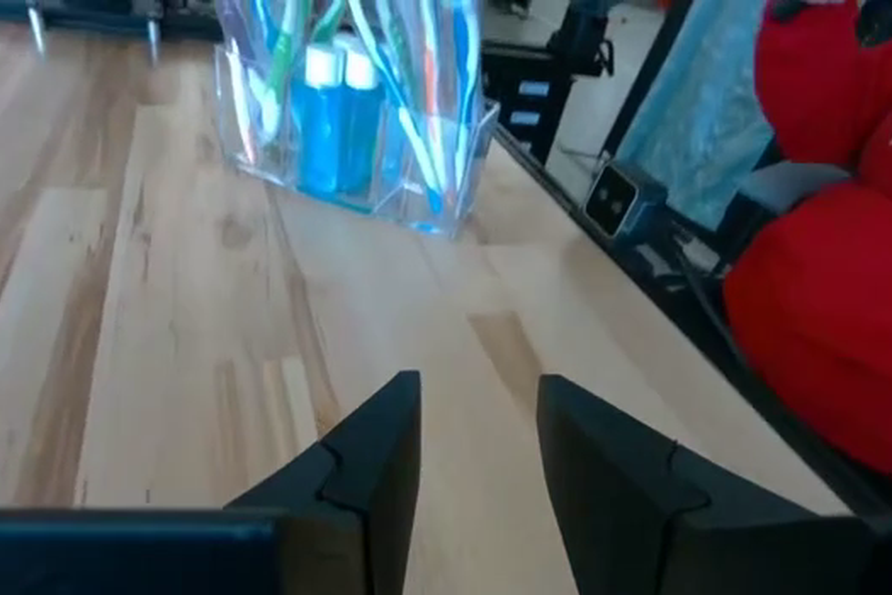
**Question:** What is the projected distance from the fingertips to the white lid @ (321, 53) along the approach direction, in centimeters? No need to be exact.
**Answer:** About 26 centimeters

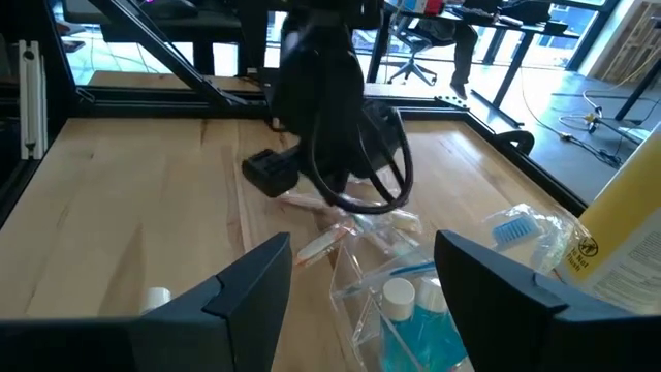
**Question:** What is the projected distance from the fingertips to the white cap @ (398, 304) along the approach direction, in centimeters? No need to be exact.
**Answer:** About 9 centimeters

